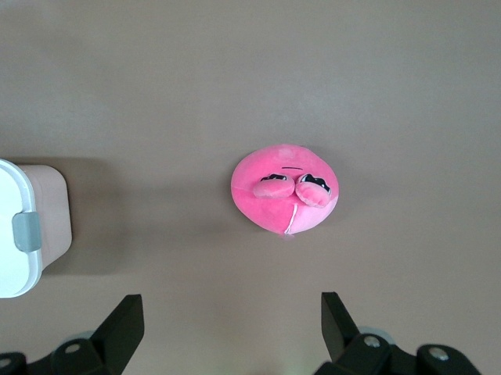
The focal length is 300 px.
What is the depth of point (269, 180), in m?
0.445
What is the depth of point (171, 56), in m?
0.581
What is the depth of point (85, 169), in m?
0.624
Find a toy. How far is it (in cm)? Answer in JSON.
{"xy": [284, 187], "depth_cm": 43.3}
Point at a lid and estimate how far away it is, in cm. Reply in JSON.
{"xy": [19, 223], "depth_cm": 41.4}
